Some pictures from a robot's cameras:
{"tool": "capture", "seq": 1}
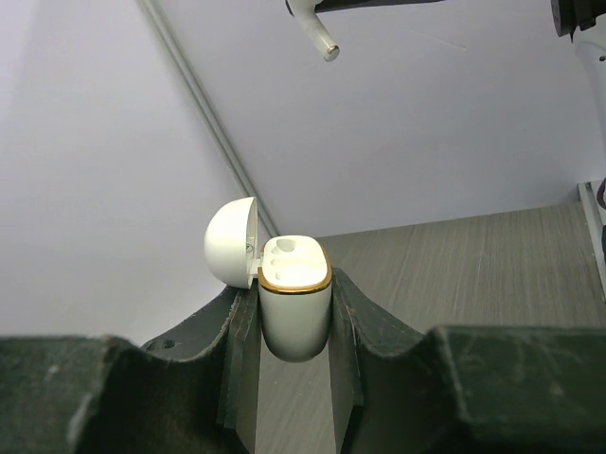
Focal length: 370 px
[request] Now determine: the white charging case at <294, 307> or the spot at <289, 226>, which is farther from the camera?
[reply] spot at <289, 226>
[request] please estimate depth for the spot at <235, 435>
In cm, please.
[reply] 7.6
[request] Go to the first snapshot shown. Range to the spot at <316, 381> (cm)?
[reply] 55.2
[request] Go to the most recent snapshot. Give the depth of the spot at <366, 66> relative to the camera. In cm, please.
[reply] 72.2
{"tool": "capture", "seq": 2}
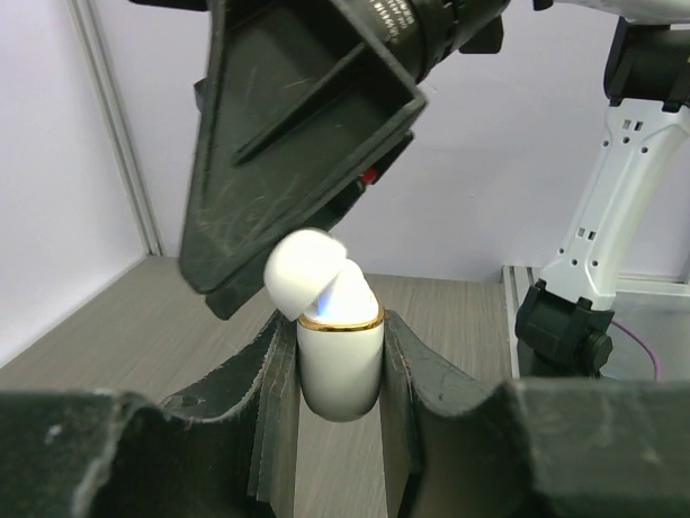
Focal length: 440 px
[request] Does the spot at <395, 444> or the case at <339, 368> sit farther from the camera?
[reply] case at <339, 368>
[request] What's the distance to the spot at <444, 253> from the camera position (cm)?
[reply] 80.5
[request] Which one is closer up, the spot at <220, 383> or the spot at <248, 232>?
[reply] spot at <220, 383>
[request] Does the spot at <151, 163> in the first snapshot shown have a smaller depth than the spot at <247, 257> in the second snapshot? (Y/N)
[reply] N
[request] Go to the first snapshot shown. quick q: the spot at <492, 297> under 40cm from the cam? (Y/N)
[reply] N
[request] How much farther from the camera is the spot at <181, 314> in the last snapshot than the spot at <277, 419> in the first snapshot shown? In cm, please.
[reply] 19.9
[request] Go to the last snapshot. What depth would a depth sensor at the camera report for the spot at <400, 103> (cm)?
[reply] 12.5
